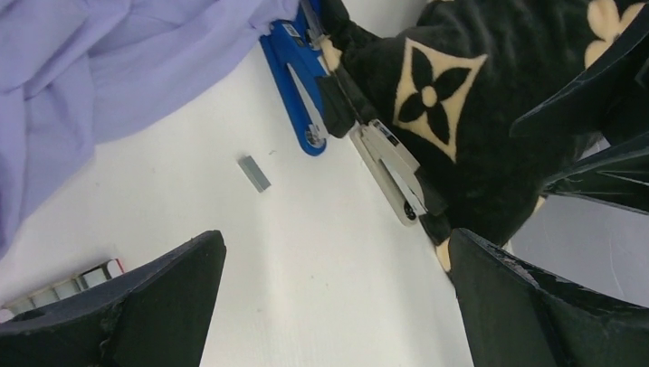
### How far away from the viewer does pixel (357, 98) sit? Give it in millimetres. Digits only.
520

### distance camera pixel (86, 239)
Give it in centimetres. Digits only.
28.8

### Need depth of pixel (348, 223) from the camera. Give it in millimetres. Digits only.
461

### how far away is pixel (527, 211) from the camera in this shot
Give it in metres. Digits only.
0.508

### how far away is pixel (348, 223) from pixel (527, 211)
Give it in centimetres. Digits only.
24.8

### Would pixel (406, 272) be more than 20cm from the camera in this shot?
Yes.

